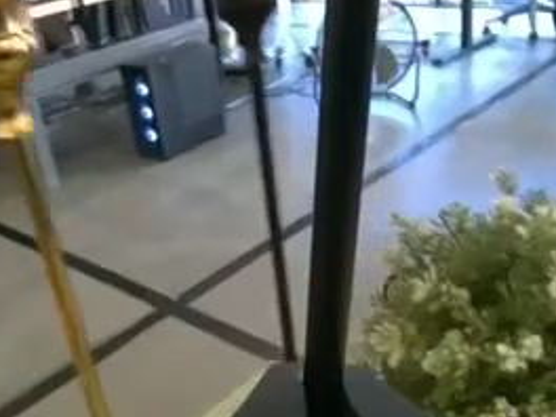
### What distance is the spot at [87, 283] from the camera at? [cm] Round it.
~257 cm

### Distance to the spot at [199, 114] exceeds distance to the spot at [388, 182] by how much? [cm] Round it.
~72 cm

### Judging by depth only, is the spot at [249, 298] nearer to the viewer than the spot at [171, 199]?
Yes

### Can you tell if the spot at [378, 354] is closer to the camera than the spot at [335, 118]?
No

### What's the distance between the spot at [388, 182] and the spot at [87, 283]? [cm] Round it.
~138 cm

